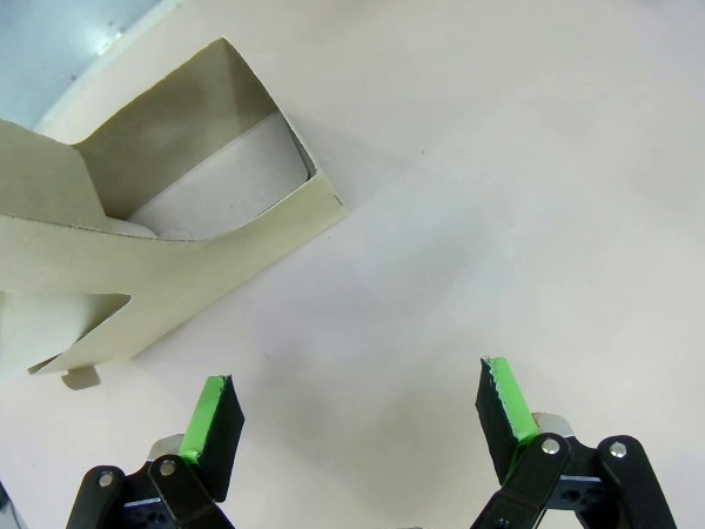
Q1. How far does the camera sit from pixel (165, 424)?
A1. 25.4 centimeters.

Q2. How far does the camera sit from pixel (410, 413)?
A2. 23.3 centimeters.

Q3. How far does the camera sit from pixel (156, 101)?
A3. 18.0 centimeters.

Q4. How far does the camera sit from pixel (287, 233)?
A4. 21.4 centimeters.

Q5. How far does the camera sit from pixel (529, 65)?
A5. 23.9 centimeters.

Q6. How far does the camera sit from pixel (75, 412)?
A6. 26.6 centimeters.

